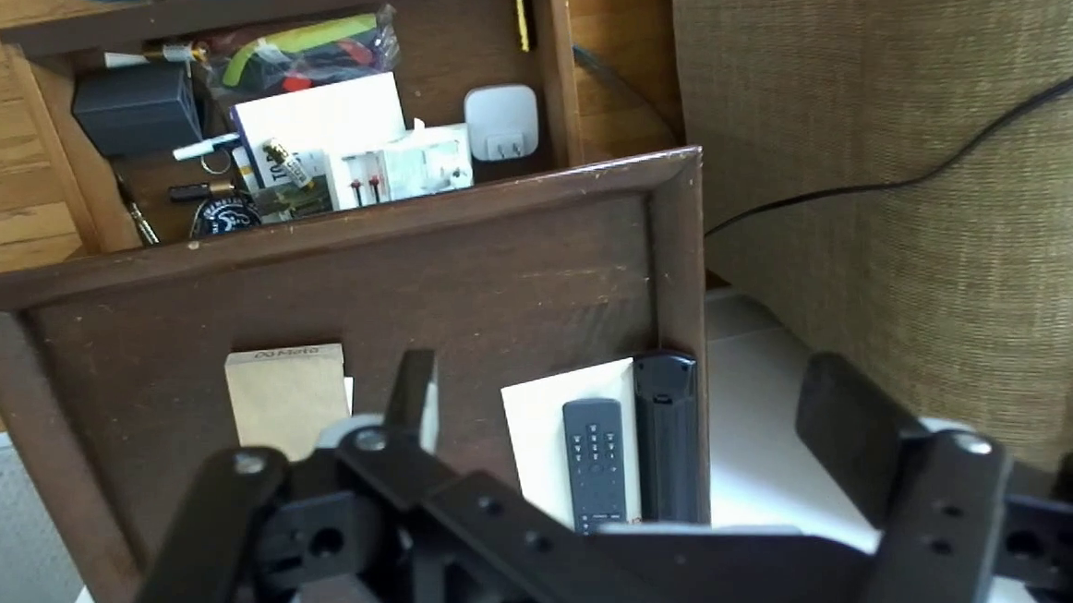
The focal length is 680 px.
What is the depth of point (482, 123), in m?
0.549
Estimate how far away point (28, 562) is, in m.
1.321
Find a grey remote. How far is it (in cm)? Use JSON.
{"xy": [590, 414], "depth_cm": 52.2}
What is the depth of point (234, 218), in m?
0.553
